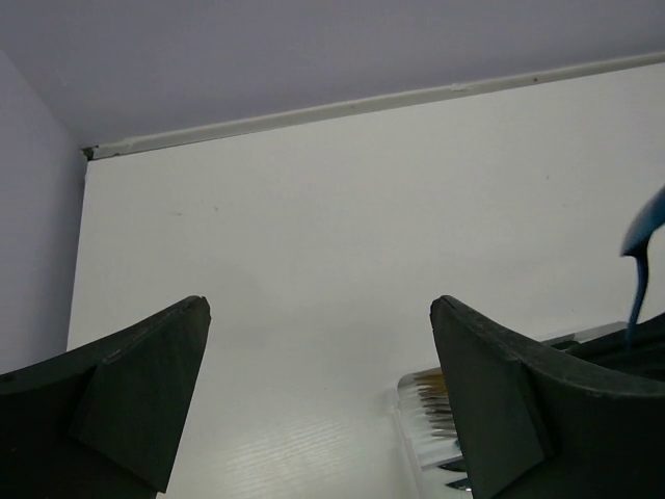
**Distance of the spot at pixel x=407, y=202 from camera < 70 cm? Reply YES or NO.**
YES.

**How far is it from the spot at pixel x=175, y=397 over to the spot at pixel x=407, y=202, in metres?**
0.469 m.

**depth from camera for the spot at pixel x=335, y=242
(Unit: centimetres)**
52.0 cm.

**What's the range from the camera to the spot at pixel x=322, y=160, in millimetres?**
594 mm.

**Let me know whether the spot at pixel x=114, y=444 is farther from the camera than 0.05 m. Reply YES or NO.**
YES.

